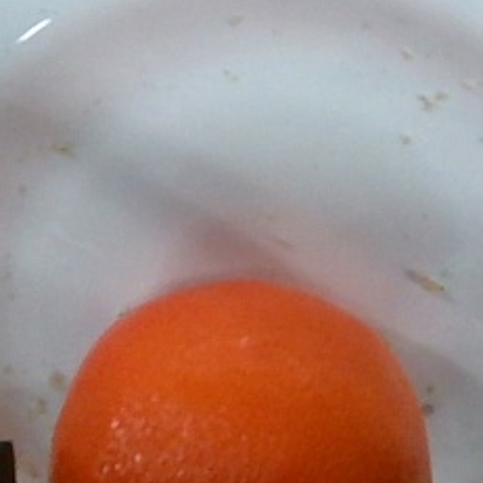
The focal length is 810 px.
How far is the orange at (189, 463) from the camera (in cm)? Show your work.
Actual span ≈ 6.8 cm
Endpoints: (53, 463), (429, 463)
Span in pixels = 429 - 53 = 376 px
Distance from the camera = focal length · actual span / span in pixels = 810 · 6.8 / 376 = 14.6 cm
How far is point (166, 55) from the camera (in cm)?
16.2
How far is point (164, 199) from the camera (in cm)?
17.2
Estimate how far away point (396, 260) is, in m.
0.172
